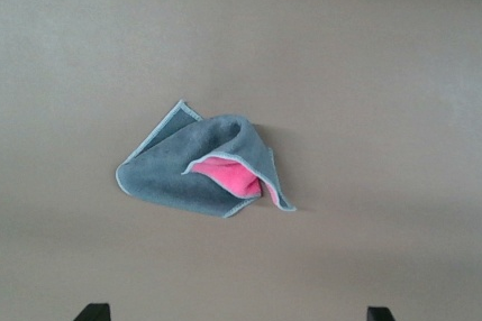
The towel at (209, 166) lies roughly 33.2 centimetres from the fingertips.
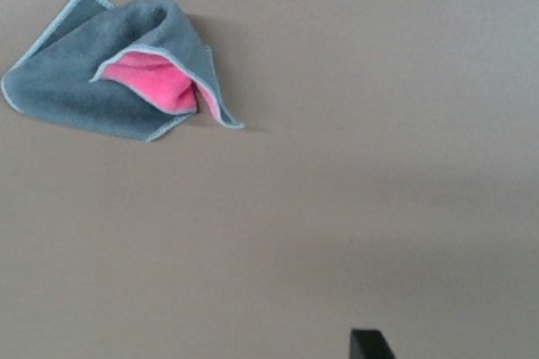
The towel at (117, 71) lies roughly 37.2 centimetres from the fingertips.
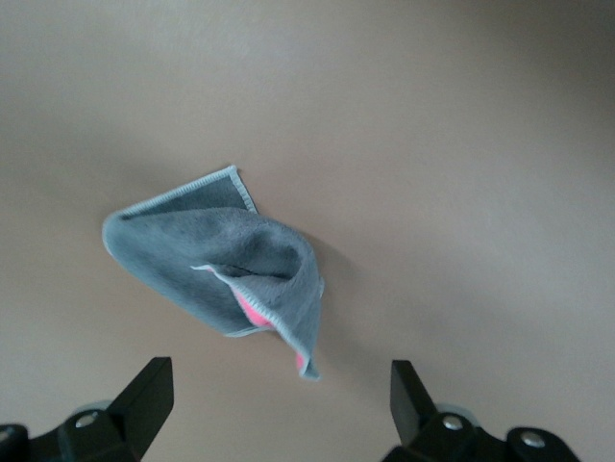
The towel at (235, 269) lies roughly 12.4 centimetres from the fingertips.
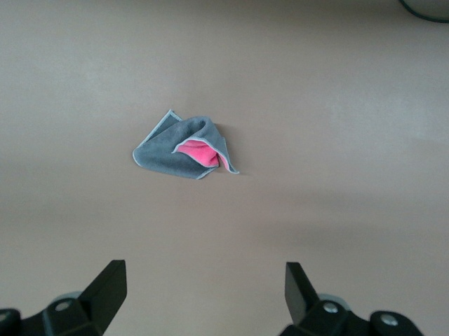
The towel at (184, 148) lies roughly 37.3 centimetres from the fingertips.
